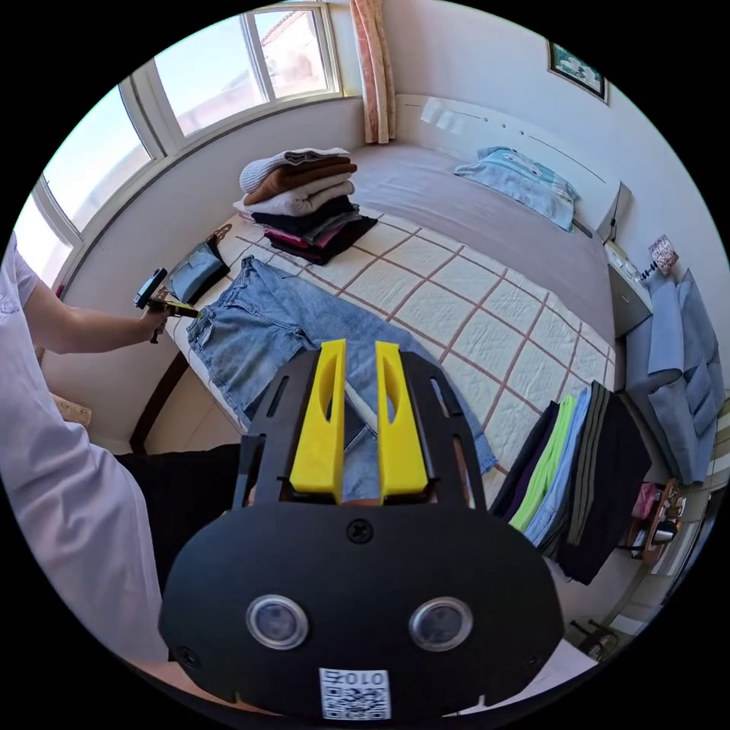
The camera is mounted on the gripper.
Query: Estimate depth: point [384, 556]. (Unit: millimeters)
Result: Around 40 millimeters.
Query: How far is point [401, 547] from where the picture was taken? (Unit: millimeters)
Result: Estimated at 42 millimeters.
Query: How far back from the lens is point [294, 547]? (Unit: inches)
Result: The camera is 1.6 inches from point [294, 547].
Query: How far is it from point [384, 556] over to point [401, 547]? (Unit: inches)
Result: Somewhere around 0.2 inches.
